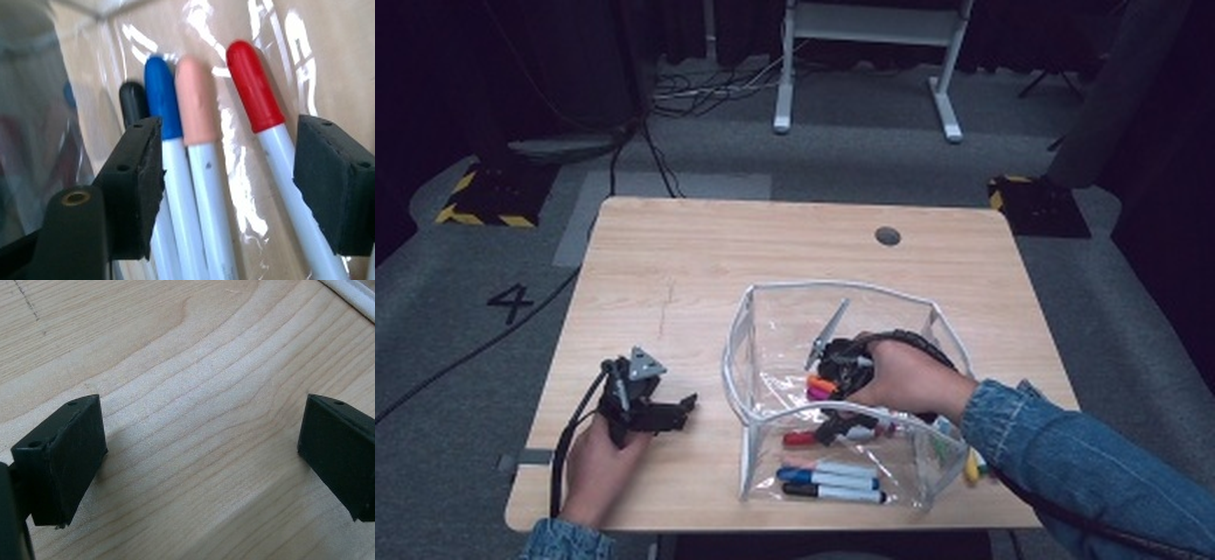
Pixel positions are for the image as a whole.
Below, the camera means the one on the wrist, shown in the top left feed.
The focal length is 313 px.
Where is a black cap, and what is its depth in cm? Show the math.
Location: (134, 102)
Edges: (121, 106), (147, 101)
Span in the image = √((147 − 121)² + (106 − 101)²) = 26 px
Physical span ≈ 1.4 cm
Depth = focal length × physical span / span in the image = 313 × 1.4 / 26 = 16.9 cm
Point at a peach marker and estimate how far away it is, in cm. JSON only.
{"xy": [199, 118], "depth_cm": 16.1}
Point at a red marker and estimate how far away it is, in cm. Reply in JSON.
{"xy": [266, 124], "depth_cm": 15.1}
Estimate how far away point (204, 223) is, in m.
0.162
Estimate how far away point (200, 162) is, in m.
0.160
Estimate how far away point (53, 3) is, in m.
0.205
